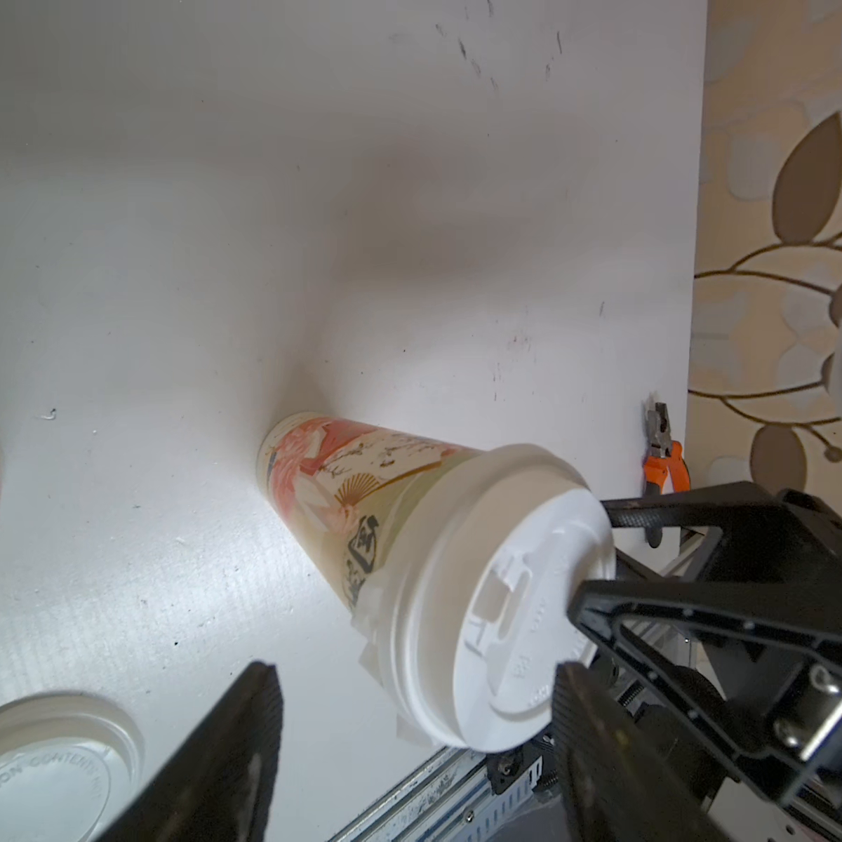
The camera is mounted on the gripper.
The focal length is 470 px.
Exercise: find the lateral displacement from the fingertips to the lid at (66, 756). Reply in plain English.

Compared with the fingertips, the lid at (66, 756) sits off to the side by 163 millimetres to the left.

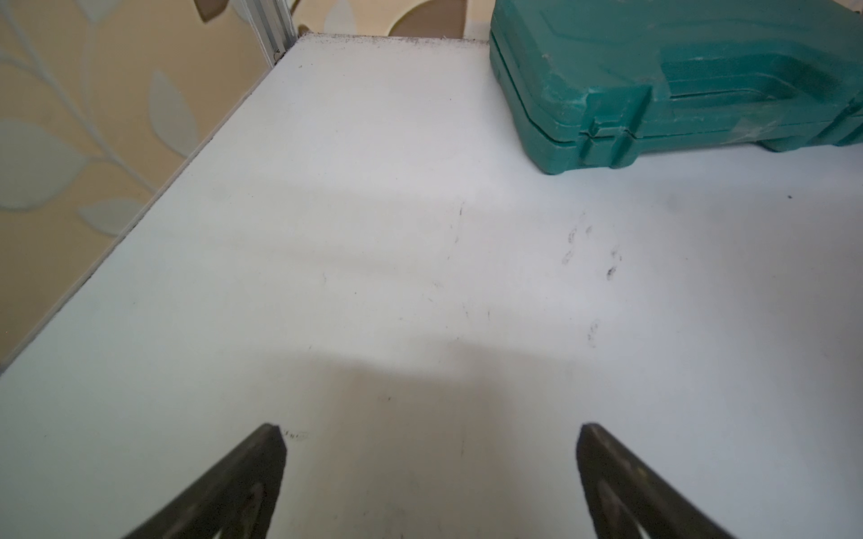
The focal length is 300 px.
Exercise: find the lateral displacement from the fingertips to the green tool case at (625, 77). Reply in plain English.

Compared with the fingertips, the green tool case at (625, 77) sits off to the side by 114 millimetres to the right.

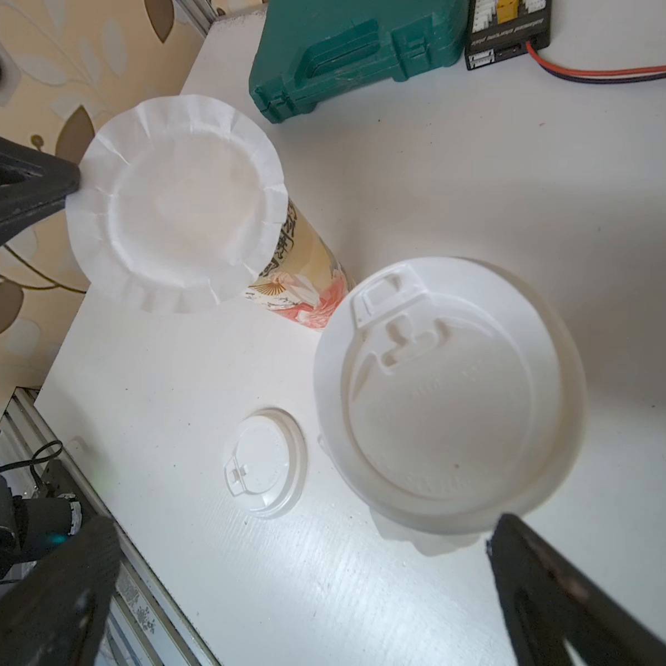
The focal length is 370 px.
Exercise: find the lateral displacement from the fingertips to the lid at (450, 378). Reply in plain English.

Compared with the fingertips, the lid at (450, 378) sits off to the side by 49 millimetres to the right.

